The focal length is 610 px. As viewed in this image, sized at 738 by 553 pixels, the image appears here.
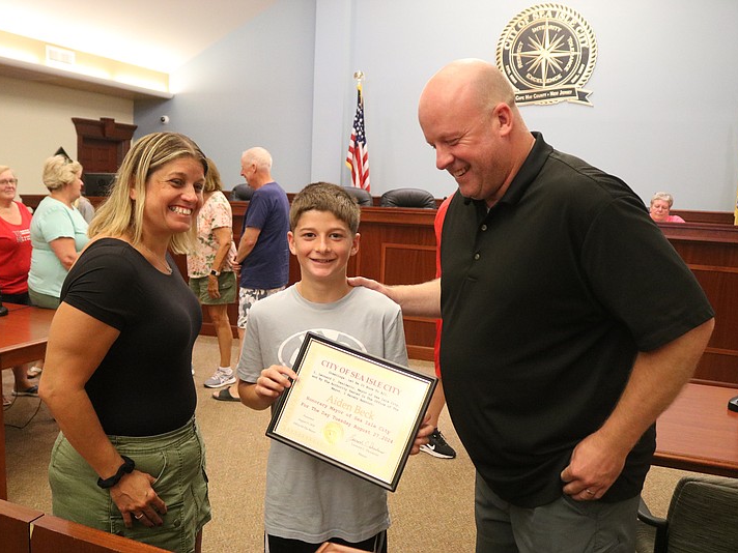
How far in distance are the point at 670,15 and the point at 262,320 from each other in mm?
7278

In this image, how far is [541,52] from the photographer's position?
7.33 meters

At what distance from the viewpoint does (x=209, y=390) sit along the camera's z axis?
14.0ft

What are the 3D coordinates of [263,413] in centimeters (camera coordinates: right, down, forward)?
(-67, 87, 381)

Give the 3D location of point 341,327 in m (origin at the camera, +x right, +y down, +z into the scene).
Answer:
(-0.07, 0.13, 1.48)

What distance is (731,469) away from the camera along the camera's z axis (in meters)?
1.68

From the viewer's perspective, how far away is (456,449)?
3498 millimetres

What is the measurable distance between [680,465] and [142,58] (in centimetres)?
935

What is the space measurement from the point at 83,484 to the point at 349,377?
2.12 feet

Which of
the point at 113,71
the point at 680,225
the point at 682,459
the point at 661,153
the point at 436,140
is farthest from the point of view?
the point at 113,71

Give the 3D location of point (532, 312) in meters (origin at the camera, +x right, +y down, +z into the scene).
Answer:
(0.32, 0.07, 1.19)

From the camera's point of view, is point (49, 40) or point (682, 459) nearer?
point (682, 459)

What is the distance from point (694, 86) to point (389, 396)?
7175mm

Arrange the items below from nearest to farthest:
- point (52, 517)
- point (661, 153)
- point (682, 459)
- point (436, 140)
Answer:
point (52, 517), point (436, 140), point (682, 459), point (661, 153)

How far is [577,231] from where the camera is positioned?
1.14 m

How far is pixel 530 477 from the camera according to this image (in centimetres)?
122

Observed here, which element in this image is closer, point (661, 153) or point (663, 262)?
point (663, 262)

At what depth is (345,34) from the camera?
7.98 meters

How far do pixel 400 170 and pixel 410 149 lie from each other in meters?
0.31

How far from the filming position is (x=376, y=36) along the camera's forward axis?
8036 millimetres

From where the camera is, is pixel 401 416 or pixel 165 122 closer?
pixel 401 416

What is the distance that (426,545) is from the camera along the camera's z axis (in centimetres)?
253

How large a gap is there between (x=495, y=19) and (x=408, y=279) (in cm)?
422
